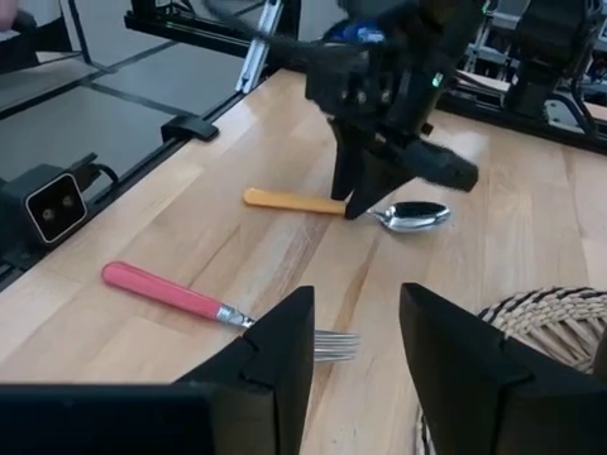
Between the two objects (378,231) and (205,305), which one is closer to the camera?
(205,305)

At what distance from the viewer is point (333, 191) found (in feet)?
1.28

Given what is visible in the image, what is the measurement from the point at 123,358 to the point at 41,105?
242.6cm

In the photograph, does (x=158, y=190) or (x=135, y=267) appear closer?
(x=135, y=267)

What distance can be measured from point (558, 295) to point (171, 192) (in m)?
0.35

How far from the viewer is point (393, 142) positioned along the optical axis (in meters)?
0.32

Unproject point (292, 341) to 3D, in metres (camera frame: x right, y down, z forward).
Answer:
(-0.002, 0.020, 0.071)

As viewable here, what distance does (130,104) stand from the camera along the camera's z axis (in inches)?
90.87

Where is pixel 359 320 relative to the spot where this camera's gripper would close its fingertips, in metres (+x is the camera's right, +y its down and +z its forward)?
(0.028, 0.049, 0.193)

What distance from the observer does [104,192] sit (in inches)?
14.93

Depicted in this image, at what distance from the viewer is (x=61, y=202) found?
0.32 metres

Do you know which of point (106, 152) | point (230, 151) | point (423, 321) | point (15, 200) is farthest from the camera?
point (106, 152)

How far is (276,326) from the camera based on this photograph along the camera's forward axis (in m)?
0.08

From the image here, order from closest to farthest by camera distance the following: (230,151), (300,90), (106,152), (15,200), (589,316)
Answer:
(15,200), (589,316), (230,151), (300,90), (106,152)

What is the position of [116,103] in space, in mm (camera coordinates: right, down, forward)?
(-1034, -691, 2304)

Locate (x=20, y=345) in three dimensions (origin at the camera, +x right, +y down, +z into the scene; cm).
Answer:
(-17.9, 7.5, 26.3)

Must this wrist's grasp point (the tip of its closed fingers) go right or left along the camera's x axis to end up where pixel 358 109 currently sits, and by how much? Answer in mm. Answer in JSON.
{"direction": "right", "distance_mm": 28}

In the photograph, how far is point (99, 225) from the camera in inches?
13.70

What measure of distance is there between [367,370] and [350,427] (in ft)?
0.13

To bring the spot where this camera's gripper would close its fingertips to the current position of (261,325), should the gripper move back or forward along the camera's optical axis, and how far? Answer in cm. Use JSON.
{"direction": "back", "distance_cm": 3.1}

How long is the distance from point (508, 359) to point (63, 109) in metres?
2.58

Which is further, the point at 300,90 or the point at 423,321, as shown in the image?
the point at 300,90

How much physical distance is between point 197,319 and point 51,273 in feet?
0.39

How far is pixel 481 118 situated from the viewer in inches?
22.53

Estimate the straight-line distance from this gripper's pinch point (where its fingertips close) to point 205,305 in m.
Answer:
0.20

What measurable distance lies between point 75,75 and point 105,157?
96.5cm

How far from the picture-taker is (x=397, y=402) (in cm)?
25.7
